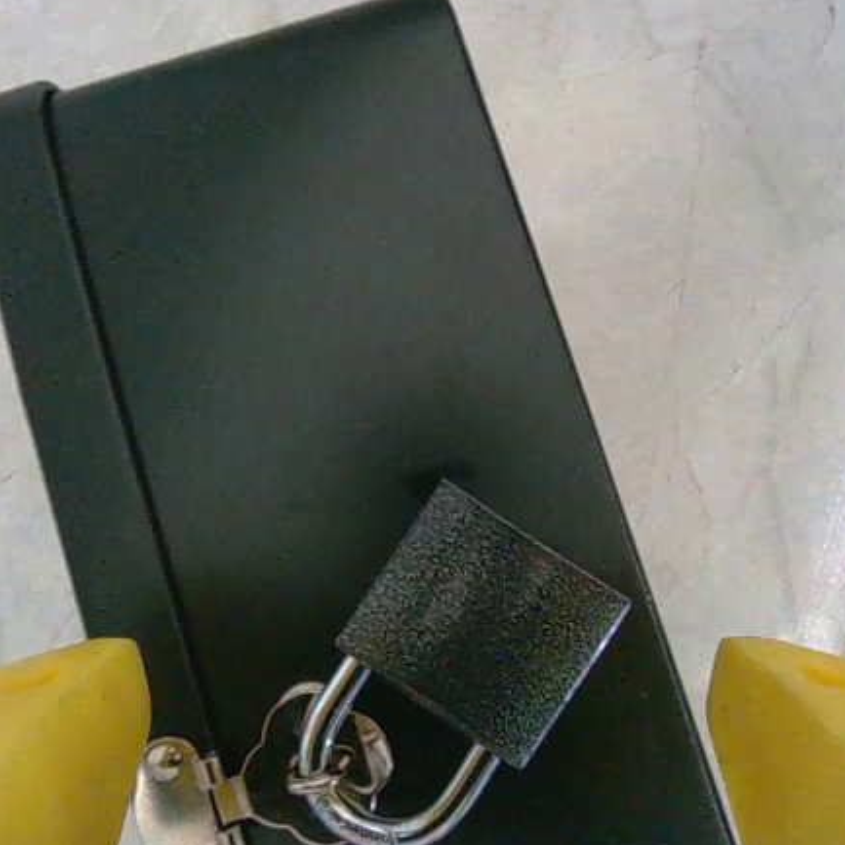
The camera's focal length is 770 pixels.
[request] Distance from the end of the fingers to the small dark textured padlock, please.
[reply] 1.4 cm.
